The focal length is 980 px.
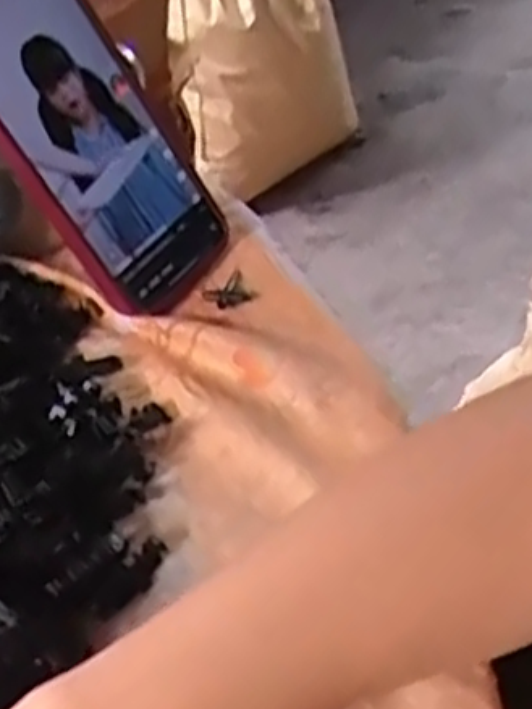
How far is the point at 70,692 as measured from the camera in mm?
244

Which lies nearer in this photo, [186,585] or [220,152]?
[186,585]

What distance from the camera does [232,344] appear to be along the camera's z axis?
423mm

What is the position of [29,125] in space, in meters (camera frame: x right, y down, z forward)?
(-0.095, -0.092, 0.414)

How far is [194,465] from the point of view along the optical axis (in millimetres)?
387

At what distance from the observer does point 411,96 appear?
62.12 inches

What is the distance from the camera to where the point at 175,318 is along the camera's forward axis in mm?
446

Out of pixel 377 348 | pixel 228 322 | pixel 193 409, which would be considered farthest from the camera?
pixel 377 348

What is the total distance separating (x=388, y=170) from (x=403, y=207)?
0.440ft

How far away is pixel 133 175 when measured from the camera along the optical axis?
17.44 inches

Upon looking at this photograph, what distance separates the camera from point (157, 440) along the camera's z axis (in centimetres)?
39.9

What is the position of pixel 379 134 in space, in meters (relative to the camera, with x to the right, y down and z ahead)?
(0.174, -0.334, 1.559)

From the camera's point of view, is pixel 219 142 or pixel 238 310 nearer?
pixel 238 310

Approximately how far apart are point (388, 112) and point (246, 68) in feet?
0.953

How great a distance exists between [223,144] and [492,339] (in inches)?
18.43

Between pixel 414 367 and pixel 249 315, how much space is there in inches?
36.66

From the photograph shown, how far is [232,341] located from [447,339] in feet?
3.169

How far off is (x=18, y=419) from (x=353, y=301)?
1.036m

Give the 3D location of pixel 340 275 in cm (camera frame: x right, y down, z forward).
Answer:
(10.4, -10.9, 139.7)

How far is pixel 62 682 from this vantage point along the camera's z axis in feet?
0.815

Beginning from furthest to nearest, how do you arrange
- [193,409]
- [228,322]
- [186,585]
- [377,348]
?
[377,348] > [228,322] > [193,409] > [186,585]

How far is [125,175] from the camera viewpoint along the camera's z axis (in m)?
0.439

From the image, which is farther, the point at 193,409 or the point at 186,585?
the point at 193,409
